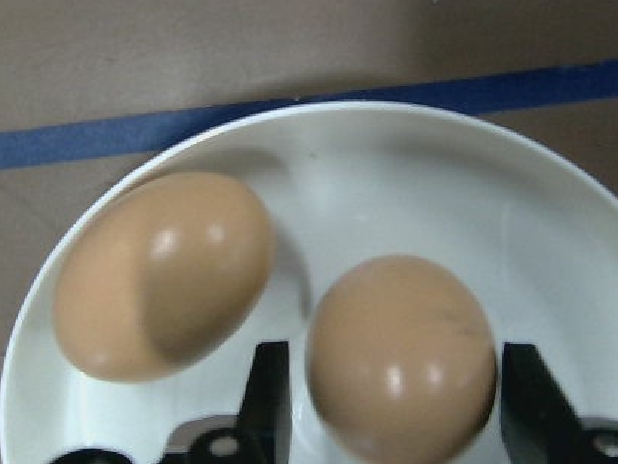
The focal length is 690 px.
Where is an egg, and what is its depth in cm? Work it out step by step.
Location: (400, 360)
Opposite edges: (306, 365), (497, 365)
Size in pixels = 497 − 306 = 191 px
Actual size ≈ 4.0 cm
Depth = focal length × actual size ÷ size in pixels = 690 × 4.0 ÷ 191 = 14.5 cm
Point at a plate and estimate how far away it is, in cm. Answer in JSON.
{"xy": [592, 249], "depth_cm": 18.2}
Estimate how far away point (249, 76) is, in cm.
18.1
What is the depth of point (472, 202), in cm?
18.3
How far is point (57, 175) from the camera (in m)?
0.19
